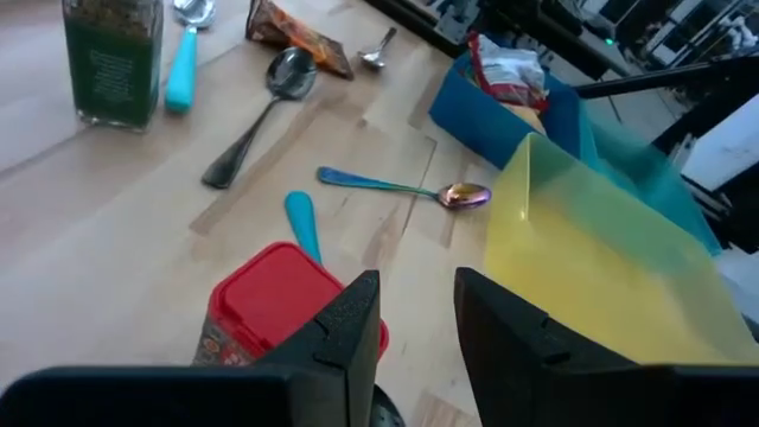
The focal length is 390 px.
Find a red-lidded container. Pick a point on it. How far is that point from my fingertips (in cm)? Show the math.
Where the fingertips would meet: at (418, 284), depth ~ 11.0 cm
Red-lidded container: at (273, 295), depth ~ 14.8 cm
Ahead = object depth - fingertip depth = 14.8 - 11.0 = 3.8 cm
Right of the fingertips ~ -5.2 cm
Down from the fingertips ~ 1.1 cm
Total distance = sqrt(ahead**2 + right**2 + down**2) = sqrt(3.8**2 + (-5.2)**2 + 1.1**2) = 6.5 cm
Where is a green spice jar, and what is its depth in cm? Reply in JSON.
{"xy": [114, 27], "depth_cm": 21.0}
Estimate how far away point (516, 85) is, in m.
0.49
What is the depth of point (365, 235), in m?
0.30
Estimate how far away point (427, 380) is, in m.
0.25
